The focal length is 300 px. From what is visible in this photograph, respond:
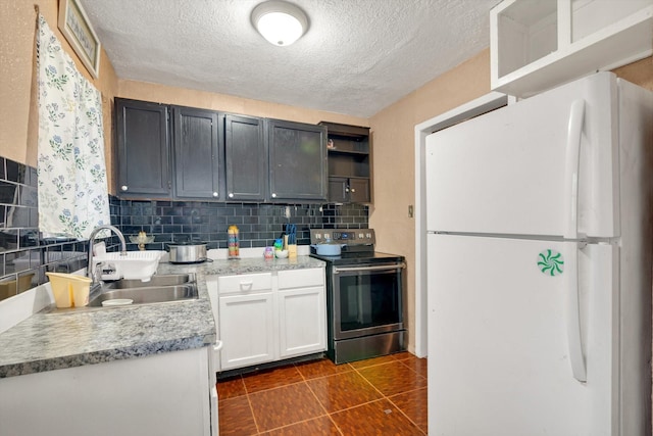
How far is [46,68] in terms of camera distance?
1.18 metres

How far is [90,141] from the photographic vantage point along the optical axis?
162 cm

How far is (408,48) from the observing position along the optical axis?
202 cm

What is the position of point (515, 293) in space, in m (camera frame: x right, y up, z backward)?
(0.69, -0.28, -1.08)

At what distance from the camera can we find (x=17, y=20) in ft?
3.47

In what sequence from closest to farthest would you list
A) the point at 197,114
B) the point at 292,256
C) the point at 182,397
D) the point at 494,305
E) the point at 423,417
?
the point at 182,397, the point at 494,305, the point at 423,417, the point at 197,114, the point at 292,256

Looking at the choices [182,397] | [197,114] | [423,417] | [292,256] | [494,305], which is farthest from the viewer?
[292,256]

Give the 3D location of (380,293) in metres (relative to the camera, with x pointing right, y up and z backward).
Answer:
(0.48, -0.68, -2.66)

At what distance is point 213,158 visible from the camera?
2.51 metres

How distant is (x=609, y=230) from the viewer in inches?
33.6

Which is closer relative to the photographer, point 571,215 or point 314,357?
point 571,215

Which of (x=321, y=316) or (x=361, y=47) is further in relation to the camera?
(x=321, y=316)

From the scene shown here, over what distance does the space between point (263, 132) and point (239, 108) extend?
0.40 metres

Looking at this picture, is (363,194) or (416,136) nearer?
(416,136)

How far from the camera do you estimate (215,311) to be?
7.24 ft

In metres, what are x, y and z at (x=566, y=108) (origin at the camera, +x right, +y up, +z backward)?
(0.75, 0.34, -0.93)

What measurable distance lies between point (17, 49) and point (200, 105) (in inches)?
64.8

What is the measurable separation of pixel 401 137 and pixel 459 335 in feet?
6.57

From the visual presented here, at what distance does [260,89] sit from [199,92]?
556 millimetres

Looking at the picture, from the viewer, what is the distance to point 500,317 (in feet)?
3.73

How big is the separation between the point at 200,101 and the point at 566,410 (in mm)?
3037

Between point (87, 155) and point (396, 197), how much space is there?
2376 millimetres

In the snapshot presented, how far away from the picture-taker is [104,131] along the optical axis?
2.05 metres
